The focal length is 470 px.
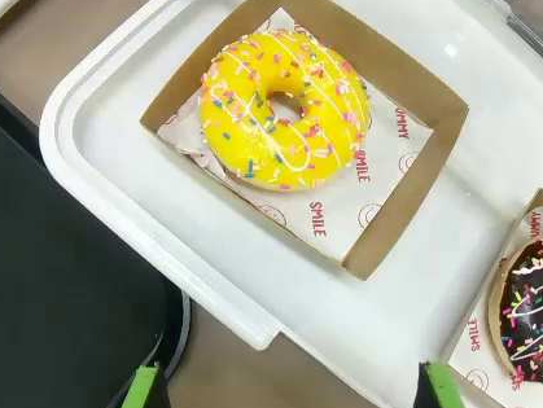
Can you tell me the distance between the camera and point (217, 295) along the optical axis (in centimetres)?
22.5

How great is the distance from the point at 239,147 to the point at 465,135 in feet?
0.522

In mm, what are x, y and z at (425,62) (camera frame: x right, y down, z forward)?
(106, -98, 301)

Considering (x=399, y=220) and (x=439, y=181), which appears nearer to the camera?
(x=399, y=220)

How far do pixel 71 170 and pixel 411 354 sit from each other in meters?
0.215

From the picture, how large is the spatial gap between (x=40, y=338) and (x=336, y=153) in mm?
191

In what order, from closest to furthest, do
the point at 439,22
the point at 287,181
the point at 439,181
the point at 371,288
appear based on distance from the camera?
the point at 287,181
the point at 371,288
the point at 439,181
the point at 439,22

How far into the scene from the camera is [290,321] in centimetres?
24.6

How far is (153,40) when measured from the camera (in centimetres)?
26.0

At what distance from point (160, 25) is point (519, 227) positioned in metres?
0.251

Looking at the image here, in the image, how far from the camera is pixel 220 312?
22.4 centimetres

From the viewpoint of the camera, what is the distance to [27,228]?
244mm

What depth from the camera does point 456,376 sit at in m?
0.251

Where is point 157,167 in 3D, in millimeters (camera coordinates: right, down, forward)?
(-64, -21, 256)

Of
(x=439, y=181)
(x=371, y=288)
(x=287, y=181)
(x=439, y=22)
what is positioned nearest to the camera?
(x=287, y=181)

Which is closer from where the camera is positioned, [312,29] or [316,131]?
[316,131]

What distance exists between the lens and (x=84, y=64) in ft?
0.800

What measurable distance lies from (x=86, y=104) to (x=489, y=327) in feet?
0.863

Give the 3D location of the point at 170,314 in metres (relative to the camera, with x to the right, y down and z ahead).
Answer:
(-0.054, 0.059, 0.242)

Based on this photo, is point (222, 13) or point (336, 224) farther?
point (222, 13)

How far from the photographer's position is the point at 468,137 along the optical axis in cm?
29.3

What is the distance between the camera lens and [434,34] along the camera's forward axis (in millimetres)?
308

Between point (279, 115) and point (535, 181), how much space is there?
0.187 meters
